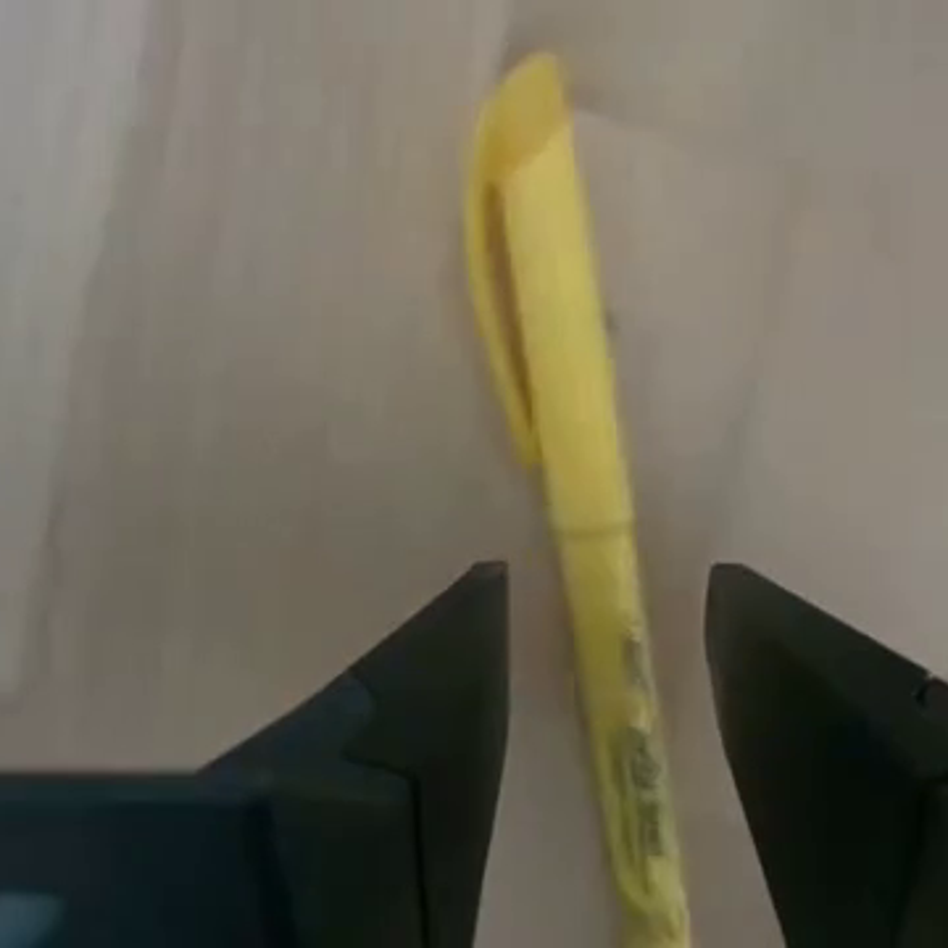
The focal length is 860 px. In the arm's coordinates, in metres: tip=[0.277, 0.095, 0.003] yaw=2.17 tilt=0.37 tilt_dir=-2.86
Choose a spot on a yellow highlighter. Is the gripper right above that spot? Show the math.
Yellow highlighter: at (583, 538)
Spot straight below the gripper: (600, 605)
Offset right in the picture ≈ -0.002 m
Offset up in the picture ≈ 0.009 m
Picture right, in the arm's axes = (cos(yaw), sin(yaw)) = (cos(2.17), sin(2.17)) = (-0.564, 0.826)
Picture up, in the arm's axes = (-sin(yaw), cos(yaw)) = (-0.826, -0.564)
Move = offset right × picture right + offset up × picture up = -0.002 × (-0.564, 0.826) + 0.009 × (-0.826, -0.564) = (-0.006, -0.007) m
Goal = tip + move = (0.277, 0.095) + (-0.006, -0.007) = (0.271, 0.088) m
Distance to move = √((-0.006)² + (-0.007)²) = 0.009 m
Lined up (within 0.02 m)? 0.009 < 0.02, so yes
